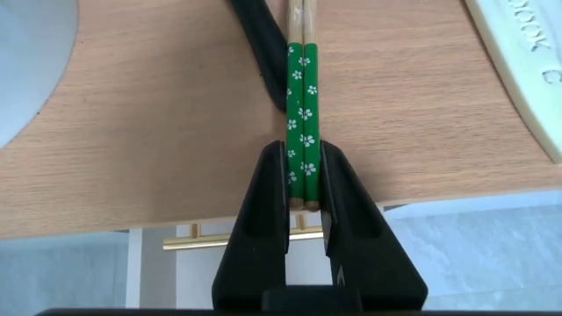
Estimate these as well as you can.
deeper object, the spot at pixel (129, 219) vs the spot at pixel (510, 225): the spot at pixel (510, 225)
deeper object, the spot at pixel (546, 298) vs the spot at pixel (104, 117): the spot at pixel (546, 298)
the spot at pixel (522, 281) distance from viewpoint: 32.2 inches
